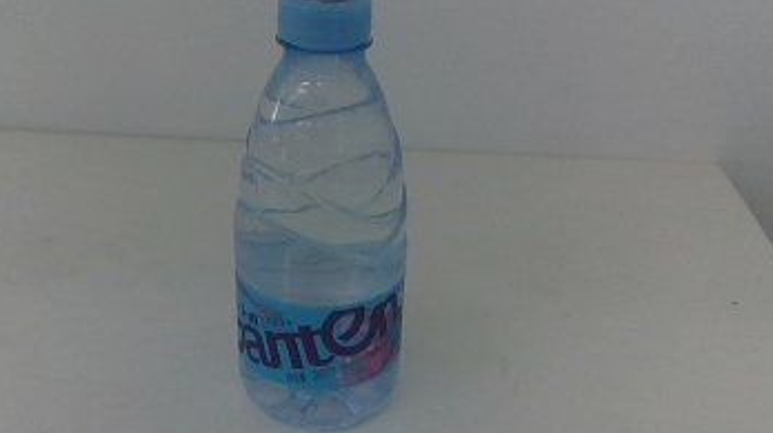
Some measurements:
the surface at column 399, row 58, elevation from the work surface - 58 millimeters
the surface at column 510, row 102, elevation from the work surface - 33 millimeters
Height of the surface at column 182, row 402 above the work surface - 0 millimeters
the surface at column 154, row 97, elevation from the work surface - 22 millimeters
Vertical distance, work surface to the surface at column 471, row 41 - 71 millimeters
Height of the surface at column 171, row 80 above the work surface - 34 millimeters
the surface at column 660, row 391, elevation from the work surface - 0 millimeters
